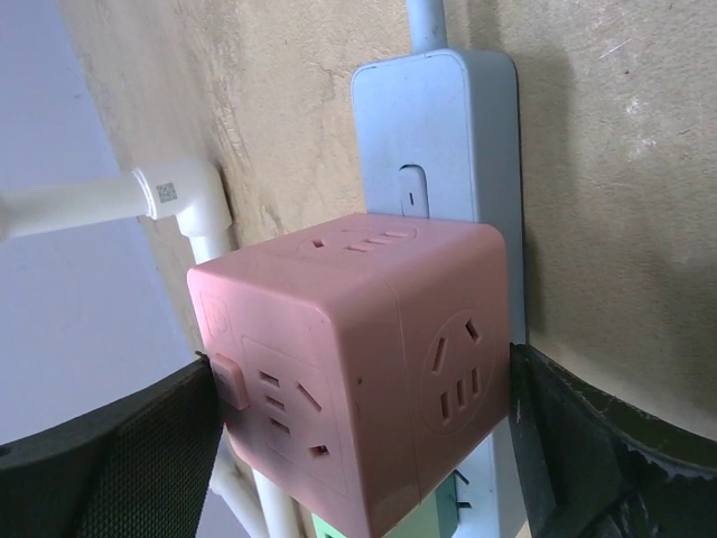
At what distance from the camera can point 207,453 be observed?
0.404ft

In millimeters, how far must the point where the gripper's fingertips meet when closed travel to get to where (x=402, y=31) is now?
107

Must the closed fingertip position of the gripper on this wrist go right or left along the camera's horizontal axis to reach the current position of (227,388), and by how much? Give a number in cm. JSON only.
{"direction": "left", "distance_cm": 3.9}

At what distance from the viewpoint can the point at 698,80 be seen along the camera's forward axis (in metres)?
0.096

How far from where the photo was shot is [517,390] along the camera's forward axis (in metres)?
0.126

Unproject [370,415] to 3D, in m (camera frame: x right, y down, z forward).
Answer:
(0.003, 0.030, 0.098)

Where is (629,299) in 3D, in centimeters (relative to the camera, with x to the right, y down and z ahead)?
(7.4, 0.8, 12.4)

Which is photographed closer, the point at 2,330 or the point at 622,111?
the point at 622,111

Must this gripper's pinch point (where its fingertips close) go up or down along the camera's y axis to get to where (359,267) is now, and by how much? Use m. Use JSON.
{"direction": "up", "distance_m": 0.026}

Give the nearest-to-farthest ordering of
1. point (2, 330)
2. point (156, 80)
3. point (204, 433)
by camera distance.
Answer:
1. point (204, 433)
2. point (156, 80)
3. point (2, 330)

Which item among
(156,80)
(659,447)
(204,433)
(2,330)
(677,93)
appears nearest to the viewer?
(659,447)

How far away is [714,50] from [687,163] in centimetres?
2.3

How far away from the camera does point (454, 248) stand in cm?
11.3

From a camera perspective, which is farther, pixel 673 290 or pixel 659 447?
pixel 673 290

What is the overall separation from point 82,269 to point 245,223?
13.78 inches

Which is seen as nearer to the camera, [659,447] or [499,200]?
[659,447]

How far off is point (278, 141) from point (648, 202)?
0.188m

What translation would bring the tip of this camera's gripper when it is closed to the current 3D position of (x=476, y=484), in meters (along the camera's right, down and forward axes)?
(0.035, 0.049, 0.015)

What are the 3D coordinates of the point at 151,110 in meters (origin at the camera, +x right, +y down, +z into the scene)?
(-0.167, -0.129, 0.409)

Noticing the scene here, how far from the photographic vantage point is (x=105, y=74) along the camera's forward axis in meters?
0.495

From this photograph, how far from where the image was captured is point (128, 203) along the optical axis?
0.975 feet

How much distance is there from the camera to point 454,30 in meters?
0.144

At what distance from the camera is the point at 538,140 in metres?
0.132

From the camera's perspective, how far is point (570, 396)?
94mm

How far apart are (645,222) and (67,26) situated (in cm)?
65.3

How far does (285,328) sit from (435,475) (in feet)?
0.174

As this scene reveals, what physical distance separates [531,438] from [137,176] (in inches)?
10.76
